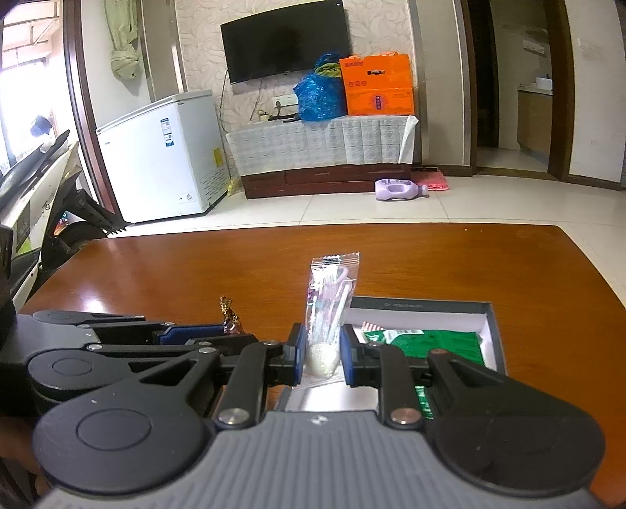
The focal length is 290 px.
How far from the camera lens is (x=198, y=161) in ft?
6.491

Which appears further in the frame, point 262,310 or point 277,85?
point 277,85

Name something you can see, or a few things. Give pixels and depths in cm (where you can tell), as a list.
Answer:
- shallow grey box (493, 337)
- green snack packet (446, 345)
- pale tiled floor (450, 208): 175.1 cm

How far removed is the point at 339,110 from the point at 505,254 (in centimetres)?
173.9

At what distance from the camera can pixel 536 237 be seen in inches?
18.96

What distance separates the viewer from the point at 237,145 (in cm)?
202.7

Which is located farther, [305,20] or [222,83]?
[222,83]

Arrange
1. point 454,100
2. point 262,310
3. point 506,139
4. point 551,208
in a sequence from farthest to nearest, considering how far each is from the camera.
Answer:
point 506,139 → point 454,100 → point 551,208 → point 262,310

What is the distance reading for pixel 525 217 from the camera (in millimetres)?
1556

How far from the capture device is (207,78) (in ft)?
6.907

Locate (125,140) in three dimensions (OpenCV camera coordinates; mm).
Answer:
(-1552, -1003, 1793)

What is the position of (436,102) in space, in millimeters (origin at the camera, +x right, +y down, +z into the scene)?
(983, -1358, 2000)

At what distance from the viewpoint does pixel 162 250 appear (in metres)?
0.638

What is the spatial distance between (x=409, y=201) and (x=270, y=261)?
159.1 centimetres

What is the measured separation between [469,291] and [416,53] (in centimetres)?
228.9

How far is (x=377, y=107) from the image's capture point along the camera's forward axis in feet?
5.739

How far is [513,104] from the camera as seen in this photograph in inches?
105.46

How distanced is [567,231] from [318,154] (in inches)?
72.16
